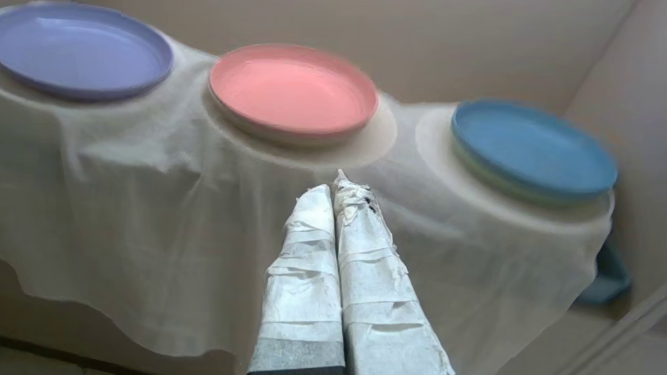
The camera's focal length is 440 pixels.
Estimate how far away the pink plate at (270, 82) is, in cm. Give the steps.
Real size ≈ 19.4 cm
Edge pixels: (216, 64), (371, 116)
Size in the image = √((371 - 216)² + (116 - 64)²) = 163 px
Depth = focal length × real size / size in the image = 440 × 19.4 / 163 = 52.4 cm
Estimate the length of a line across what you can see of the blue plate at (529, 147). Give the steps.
Real size ≈ 19.4 cm
Edge pixels: (455, 111), (610, 187)
Size in the image = √((610 - 455)² + (187 - 111)²) = 173 px
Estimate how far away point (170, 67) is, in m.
0.515
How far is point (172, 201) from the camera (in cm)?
45.3
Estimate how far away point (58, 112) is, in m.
0.431
